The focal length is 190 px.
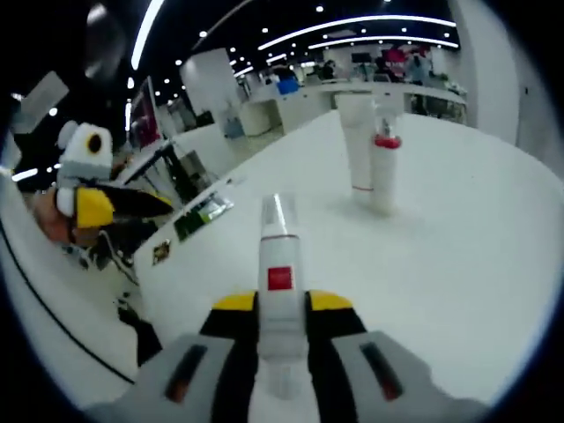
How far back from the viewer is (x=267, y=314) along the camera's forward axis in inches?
3.69

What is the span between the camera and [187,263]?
0.32 meters

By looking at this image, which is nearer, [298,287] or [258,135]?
[298,287]

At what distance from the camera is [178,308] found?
0.782ft

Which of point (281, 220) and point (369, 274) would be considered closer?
point (281, 220)

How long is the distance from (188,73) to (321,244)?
508.4 cm

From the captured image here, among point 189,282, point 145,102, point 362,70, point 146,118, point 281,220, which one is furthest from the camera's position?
point 362,70

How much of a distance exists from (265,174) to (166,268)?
0.34 m

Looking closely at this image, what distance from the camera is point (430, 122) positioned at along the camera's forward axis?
0.55 m

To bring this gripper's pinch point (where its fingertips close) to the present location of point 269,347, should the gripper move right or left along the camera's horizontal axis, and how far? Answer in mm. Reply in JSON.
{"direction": "left", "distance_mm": 19}

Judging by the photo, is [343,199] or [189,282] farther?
[343,199]

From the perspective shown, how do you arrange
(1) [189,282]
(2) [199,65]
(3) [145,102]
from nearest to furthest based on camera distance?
(1) [189,282] < (3) [145,102] < (2) [199,65]

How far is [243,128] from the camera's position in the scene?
11.553 ft

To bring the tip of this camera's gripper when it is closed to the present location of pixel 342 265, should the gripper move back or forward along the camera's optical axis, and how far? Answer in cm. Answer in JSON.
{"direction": "forward", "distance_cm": 10.9}

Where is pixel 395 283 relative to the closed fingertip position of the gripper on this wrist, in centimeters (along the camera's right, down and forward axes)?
(13.1, 3.8, 6.2)

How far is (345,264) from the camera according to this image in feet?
0.77

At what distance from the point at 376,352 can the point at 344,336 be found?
18 mm

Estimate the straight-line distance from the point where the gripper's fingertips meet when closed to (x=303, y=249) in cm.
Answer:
15.0

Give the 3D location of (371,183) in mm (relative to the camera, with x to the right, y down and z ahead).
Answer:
(139, -41, 266)

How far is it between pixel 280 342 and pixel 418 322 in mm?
176

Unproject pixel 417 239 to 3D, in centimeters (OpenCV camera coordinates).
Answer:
(20.2, 4.5, 22.2)

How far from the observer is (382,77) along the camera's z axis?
103.40 inches

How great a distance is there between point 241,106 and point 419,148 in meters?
3.54

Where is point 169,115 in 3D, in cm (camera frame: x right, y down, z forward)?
(-321.8, -265.8, 400.6)

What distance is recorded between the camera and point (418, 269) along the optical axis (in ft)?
0.62

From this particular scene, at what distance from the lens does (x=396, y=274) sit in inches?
7.81

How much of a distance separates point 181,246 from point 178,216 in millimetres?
141
